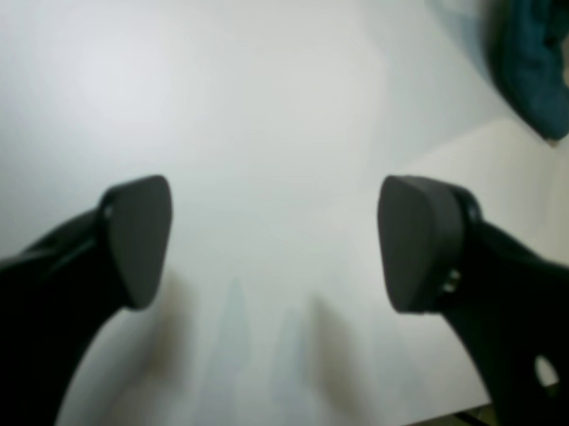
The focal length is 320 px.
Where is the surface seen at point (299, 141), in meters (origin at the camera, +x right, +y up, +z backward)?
(0.009, 0.043, -0.195)

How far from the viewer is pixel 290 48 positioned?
200 millimetres

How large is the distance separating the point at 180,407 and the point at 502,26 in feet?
1.207

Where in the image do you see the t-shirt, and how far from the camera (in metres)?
[536,76], 0.260 metres

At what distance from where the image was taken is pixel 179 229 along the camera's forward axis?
6.47 inches

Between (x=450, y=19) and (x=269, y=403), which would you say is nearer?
(x=269, y=403)

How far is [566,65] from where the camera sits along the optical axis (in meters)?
0.301

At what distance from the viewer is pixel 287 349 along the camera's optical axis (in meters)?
0.177

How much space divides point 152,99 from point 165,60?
2.4cm

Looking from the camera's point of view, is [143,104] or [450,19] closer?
[143,104]

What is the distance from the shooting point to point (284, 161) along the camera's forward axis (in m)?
0.190

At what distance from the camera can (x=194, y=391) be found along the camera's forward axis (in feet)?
0.519

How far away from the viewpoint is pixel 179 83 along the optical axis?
173 millimetres

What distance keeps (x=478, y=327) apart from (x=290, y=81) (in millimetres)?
170

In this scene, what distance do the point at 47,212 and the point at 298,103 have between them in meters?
0.145

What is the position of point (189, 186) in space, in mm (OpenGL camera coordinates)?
(-50, 14, -169)

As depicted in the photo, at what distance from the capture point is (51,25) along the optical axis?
0.154 m
